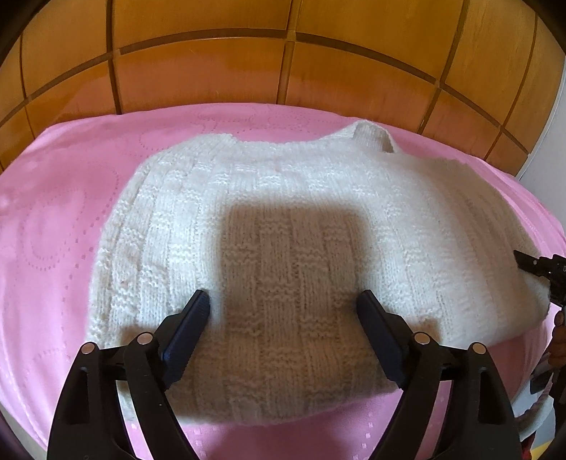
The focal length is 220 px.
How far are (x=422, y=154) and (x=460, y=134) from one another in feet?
1.077

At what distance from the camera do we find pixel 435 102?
389 mm

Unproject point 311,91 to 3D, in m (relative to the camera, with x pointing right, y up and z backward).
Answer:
(0.058, 0.282, -0.385)

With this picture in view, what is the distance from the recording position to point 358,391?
77mm

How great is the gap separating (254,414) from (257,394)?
10mm

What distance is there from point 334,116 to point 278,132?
6.61 inches

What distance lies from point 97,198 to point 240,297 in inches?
6.83

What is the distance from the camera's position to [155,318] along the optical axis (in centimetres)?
8.7

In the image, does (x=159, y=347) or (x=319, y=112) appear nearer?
(x=159, y=347)

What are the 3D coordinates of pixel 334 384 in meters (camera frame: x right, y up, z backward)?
(0.022, -0.067, -0.078)

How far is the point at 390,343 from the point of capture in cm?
6.7

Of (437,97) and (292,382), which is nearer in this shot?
(292,382)

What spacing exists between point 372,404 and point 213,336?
9.2 cm

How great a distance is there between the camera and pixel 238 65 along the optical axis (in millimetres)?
327

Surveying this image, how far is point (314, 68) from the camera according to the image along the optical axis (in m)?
0.346

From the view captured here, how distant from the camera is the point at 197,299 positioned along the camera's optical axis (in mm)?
89

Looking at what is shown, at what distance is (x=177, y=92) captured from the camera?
34.6 centimetres

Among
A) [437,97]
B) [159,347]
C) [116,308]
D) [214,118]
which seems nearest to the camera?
[159,347]

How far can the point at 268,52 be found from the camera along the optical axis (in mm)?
312

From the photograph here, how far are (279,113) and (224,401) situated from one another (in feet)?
1.206

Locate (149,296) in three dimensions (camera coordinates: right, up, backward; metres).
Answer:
(-0.066, -0.032, -0.092)

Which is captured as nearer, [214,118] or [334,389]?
[334,389]

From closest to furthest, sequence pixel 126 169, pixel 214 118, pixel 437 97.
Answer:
pixel 126 169 < pixel 214 118 < pixel 437 97
